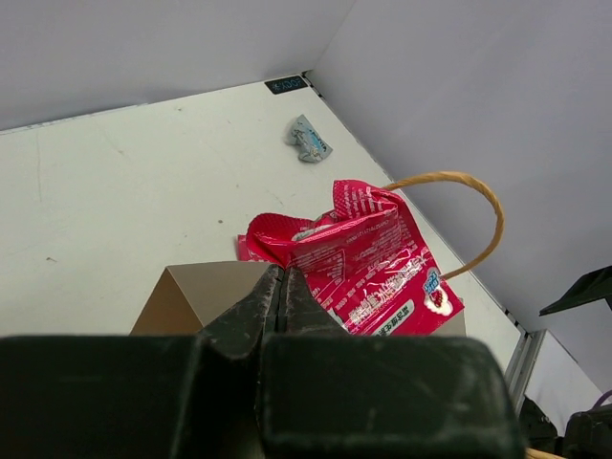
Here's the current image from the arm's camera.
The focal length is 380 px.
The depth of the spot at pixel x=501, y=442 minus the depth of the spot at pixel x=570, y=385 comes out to -68.6cm.
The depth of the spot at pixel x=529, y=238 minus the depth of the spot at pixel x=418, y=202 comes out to -11.3cm.
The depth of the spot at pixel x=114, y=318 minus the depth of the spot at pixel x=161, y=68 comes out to -14.1cm.
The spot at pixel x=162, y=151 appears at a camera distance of 53.9cm.
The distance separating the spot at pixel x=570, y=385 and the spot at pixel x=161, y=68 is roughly 91.5cm.
